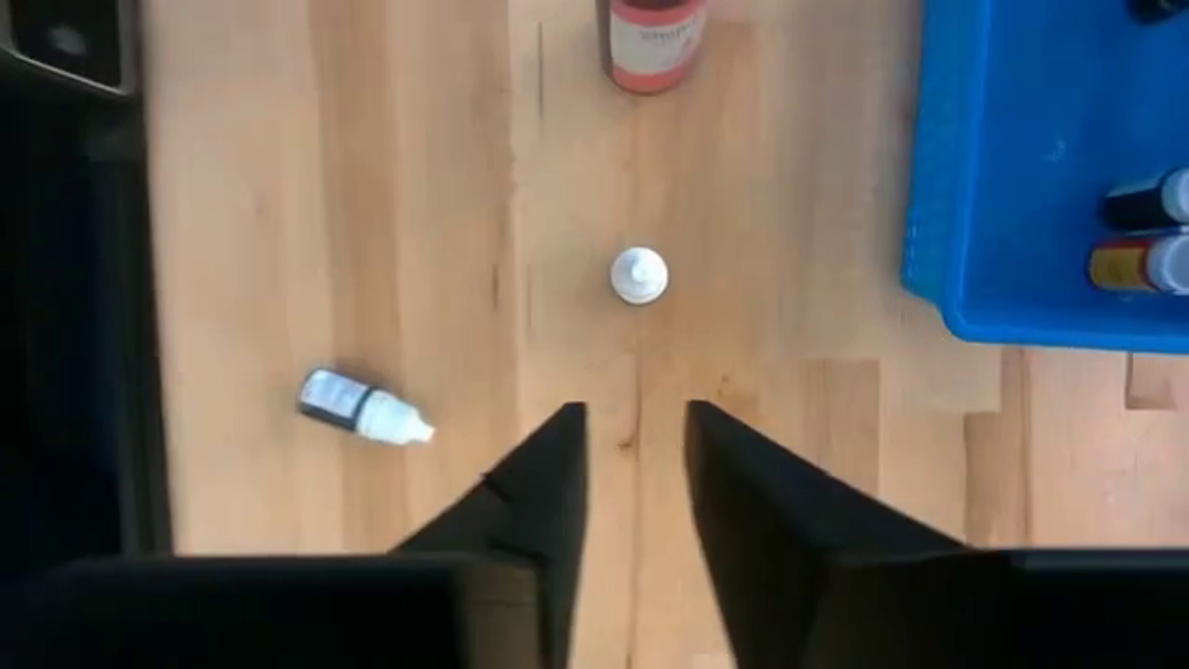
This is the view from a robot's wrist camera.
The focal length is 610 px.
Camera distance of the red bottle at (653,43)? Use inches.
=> I'd say 6.9in.
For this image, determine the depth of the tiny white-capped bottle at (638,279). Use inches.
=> The camera is 8.8in from the tiny white-capped bottle at (638,279).
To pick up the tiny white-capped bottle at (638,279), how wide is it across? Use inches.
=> Close to 0.8in.
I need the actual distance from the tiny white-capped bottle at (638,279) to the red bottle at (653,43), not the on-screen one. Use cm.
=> My estimate is 8.0cm.
